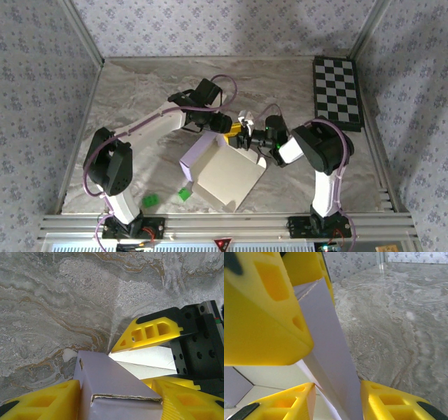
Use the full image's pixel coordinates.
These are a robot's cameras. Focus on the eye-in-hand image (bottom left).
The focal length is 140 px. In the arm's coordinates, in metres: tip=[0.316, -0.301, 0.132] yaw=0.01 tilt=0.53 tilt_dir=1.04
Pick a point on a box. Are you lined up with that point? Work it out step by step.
Box: pixel (115, 378)
Going straight down, the gripper lands at: (115, 387)
Gap right in the picture ≈ -0.001 m
Gap up in the picture ≈ 0.007 m
Picture right, in the arm's axes = (cos(yaw), sin(yaw)) = (cos(0.01), sin(0.01)) = (1.000, 0.010)
Picture up, in the arm's axes = (-sin(yaw), cos(yaw)) = (-0.010, 1.000)
Move = gap right · picture right + gap up · picture up = -0.001 · (1.000, 0.010) + 0.007 · (-0.010, 1.000) = (-0.001, 0.007) m
Goal = tip + move = (0.316, -0.301) + (-0.001, 0.007) = (0.315, -0.294) m
Length of the move = √((-0.001)² + 0.007²) = 0.007 m
Lined up (within 0.02 m)? 0.007 < 0.02, so yes
